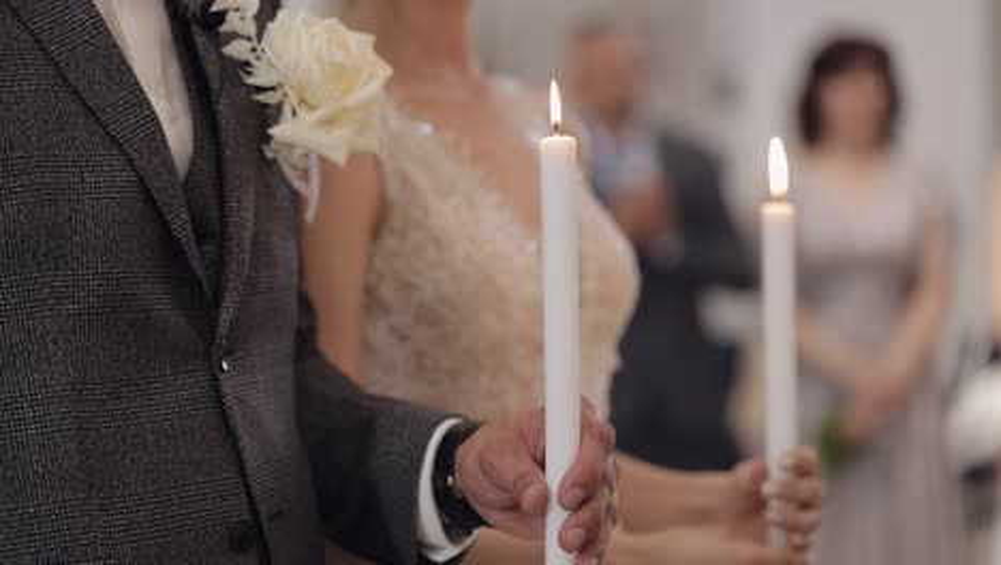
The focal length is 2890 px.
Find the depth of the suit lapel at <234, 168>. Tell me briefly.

The camera is 1.74m from the suit lapel at <234, 168>.

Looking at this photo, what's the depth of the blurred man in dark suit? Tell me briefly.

Around 4.52m.

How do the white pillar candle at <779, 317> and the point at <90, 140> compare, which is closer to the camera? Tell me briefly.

The point at <90, 140> is nearer the lens.

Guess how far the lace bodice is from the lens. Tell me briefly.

About 2.10m from the camera.

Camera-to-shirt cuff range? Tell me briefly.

Looks like 1.80m.

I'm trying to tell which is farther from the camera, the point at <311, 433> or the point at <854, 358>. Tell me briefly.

My answer is the point at <854, 358>.

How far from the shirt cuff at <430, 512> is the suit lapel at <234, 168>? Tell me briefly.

0.25m or so.

